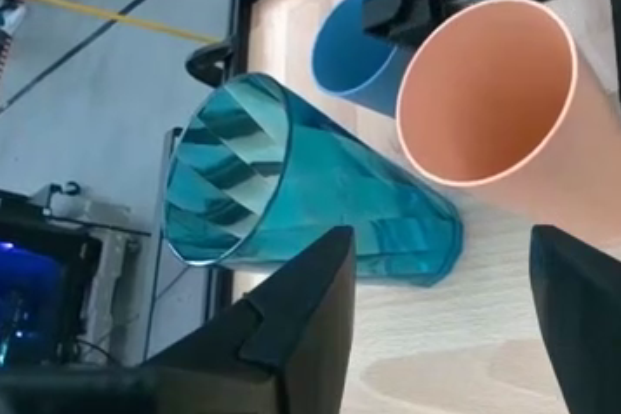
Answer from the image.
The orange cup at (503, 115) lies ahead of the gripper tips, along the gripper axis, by 15 cm.
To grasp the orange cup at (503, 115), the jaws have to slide right.
